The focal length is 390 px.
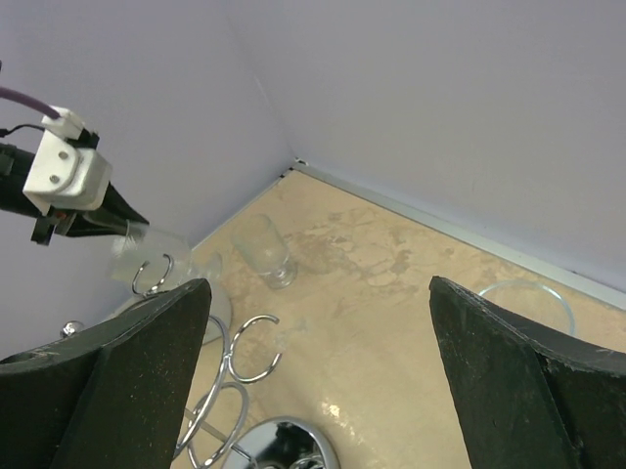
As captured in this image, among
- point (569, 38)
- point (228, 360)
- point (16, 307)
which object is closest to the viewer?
point (228, 360)

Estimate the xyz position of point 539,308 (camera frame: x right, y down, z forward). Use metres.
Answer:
(0.258, 0.080, 0.450)

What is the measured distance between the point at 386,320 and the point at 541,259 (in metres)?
0.22

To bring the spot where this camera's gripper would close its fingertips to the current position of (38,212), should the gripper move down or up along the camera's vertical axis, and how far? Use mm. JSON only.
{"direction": "up", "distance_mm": 42}

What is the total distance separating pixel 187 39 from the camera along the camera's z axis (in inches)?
27.65

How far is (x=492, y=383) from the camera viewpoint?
0.09 metres

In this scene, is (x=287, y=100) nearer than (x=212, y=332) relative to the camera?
No

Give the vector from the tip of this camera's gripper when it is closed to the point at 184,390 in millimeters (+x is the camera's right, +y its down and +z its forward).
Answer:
(-44, 32, -23)

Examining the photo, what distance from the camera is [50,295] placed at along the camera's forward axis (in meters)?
0.72

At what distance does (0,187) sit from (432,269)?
49.1cm

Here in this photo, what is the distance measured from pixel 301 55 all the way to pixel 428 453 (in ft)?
1.96

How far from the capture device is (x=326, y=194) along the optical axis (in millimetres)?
767

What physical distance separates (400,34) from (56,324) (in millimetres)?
796

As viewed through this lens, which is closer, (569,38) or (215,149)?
(569,38)

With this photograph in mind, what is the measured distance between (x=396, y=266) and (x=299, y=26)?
39.6 centimetres

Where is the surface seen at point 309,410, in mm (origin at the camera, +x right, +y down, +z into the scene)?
(-14, 209, 468)

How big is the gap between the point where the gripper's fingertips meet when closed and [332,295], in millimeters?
438

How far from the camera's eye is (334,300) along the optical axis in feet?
1.88

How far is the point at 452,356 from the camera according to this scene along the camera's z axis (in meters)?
0.12

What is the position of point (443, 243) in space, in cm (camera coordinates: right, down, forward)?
(18.3, 0.5, 57.2)

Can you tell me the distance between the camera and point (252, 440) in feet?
1.46

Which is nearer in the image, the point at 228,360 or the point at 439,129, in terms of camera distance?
the point at 228,360

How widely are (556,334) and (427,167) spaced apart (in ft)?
1.69

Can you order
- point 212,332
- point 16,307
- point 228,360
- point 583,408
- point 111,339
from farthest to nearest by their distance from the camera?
1. point 16,307
2. point 212,332
3. point 228,360
4. point 111,339
5. point 583,408

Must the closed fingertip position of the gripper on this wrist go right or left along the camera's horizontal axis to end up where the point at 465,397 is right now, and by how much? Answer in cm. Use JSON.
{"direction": "right", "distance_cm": 4.3}

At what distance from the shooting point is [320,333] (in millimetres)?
542

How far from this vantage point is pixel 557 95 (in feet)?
1.17
